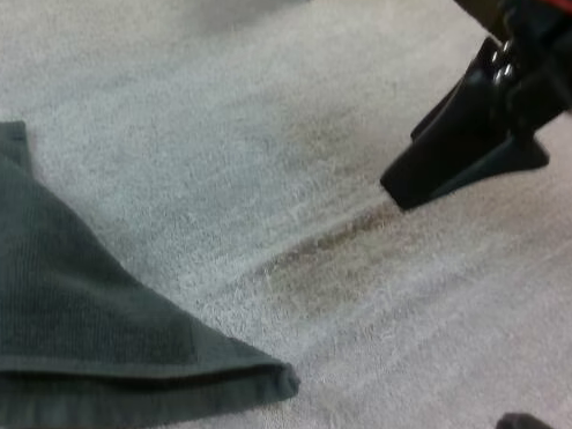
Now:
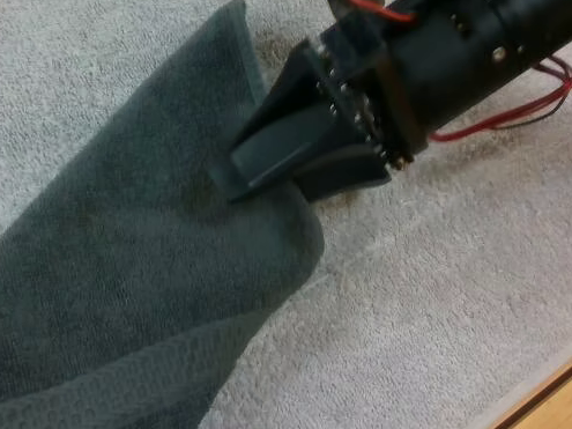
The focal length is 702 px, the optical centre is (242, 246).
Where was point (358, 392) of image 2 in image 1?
out of view
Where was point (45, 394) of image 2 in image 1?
out of view
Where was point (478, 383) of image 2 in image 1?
out of view
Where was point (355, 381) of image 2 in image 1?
out of view
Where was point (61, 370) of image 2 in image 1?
out of view
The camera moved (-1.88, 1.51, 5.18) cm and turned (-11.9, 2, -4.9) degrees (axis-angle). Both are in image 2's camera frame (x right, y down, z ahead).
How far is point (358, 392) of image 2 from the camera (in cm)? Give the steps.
Match in image 1: out of view, so can't triangulate
Depth by eye ≈ 35.5 cm
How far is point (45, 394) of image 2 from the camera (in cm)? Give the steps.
Match in image 1: out of view, so can't triangulate
Depth by eye ≈ 24.3 cm
